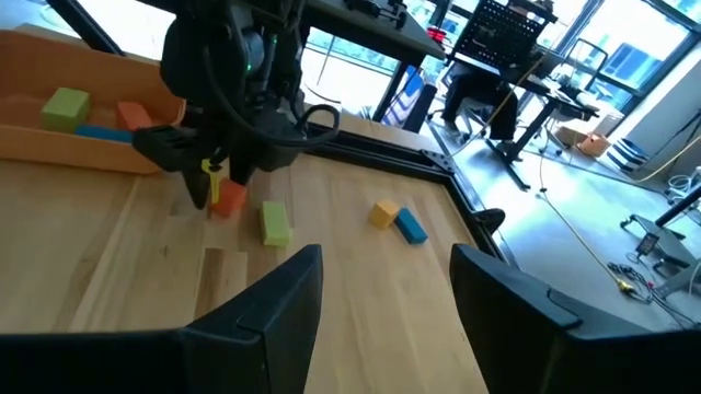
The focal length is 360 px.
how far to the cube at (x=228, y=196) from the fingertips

~34.4 cm

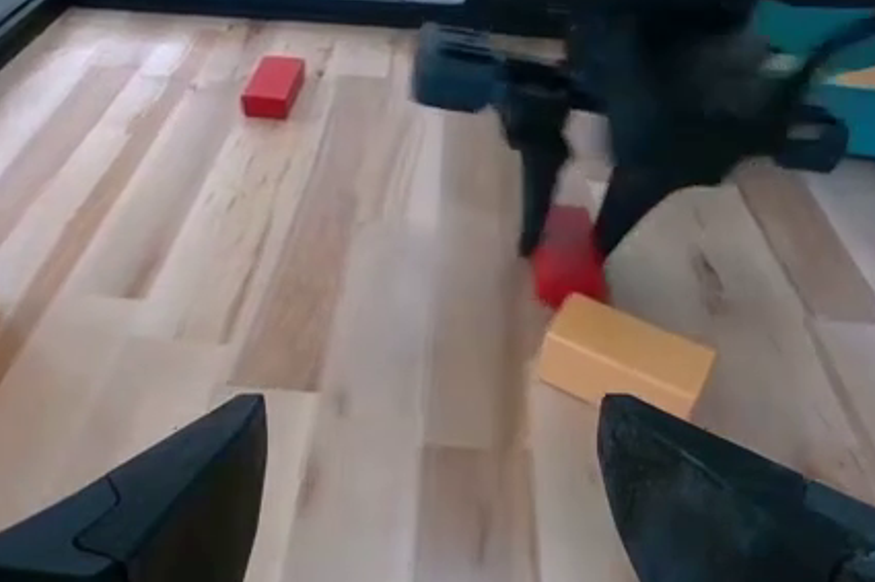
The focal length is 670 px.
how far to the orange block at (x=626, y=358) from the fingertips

~17.0 cm

